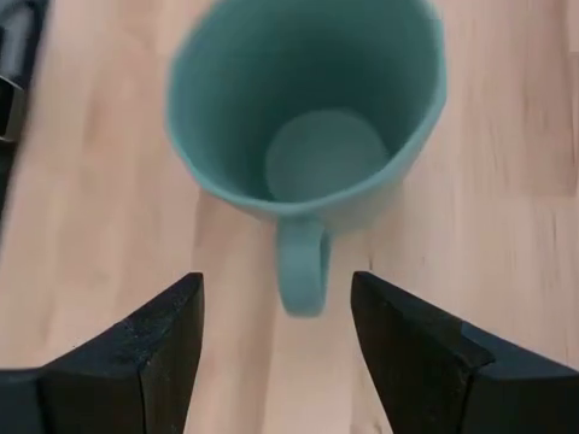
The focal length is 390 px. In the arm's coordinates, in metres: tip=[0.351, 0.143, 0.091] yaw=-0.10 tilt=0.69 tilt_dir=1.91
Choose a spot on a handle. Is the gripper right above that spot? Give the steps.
Handle: pixel (303, 246)
Spot straight below the gripper: (296, 289)
Offset right in the picture: about 0.004 m
Offset up in the picture: about 0.013 m
Picture right, in the arm's axes = (cos(yaw), sin(yaw)) = (cos(-0.10), sin(-0.10)) = (0.995, -0.100)
Picture up, in the arm's axes = (-sin(yaw), cos(yaw)) = (0.100, 0.995)
Move = offset right * picture right + offset up * picture up = 0.004 * (0.995, -0.100) + 0.013 * (0.100, 0.995) = (0.005, 0.013) m
Goal = tip + move = (0.351, 0.143) + (0.005, 0.013) = (0.356, 0.156) m
Distance to move = sqrt(0.005^2 + 0.013^2) = 0.014 m
Lined up (within 0.02 m)? 0.014 < 0.02, so yes
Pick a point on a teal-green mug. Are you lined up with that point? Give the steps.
Teal-green mug: pixel (309, 83)
Spot straight below the gripper: (296, 289)
Offset right in the picture: about 0.000 m
Offset up in the picture: about 0.100 m
Picture right, in the arm's axes = (cos(yaw), sin(yaw)) = (cos(-0.10), sin(-0.10)) = (0.995, -0.100)
Picture up, in the arm's axes = (-sin(yaw), cos(yaw)) = (0.100, 0.995)
Move = offset right * picture right + offset up * picture up = 0.000 * (0.995, -0.100) + 0.100 * (0.100, 0.995) = (0.010, 0.100) m
Goal = tip + move = (0.351, 0.143) + (0.010, 0.100) = (0.361, 0.243) m
Distance to move = sqrt(0.010^2 + 0.100^2) = 0.100 m
Lined up (within 0.02 m)? 0.100 >= 0.02, so no
